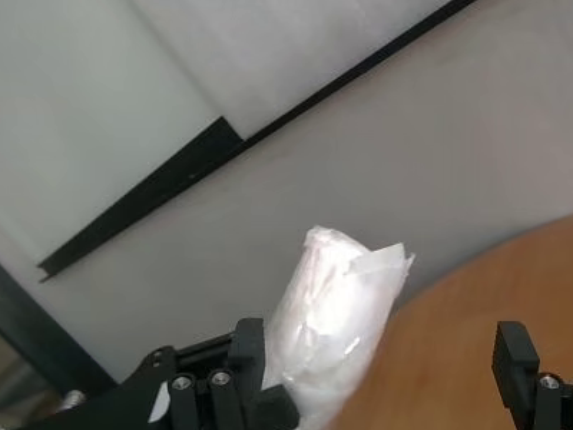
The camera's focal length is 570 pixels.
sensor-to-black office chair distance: not found
more distant of the bag / the spot at (560, 264): the spot at (560, 264)
